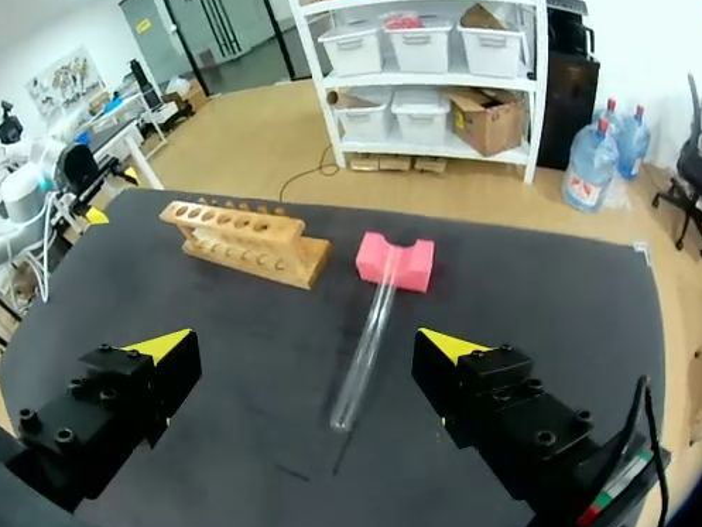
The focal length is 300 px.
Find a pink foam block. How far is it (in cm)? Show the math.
Pixel: (414, 260)
Opposite edges: (358, 254), (431, 267)
Size in pixels = √((431 − 358)² + (267 − 254)²) = 74 px
Physical size ≈ 8.1 cm
Distance from the camera = focal length × physical size ÷ size in pixels = 300 × 8.1 ÷ 74 = 32.8 cm
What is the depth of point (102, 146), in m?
1.362
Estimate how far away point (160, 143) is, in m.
3.114
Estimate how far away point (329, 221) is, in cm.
43.3
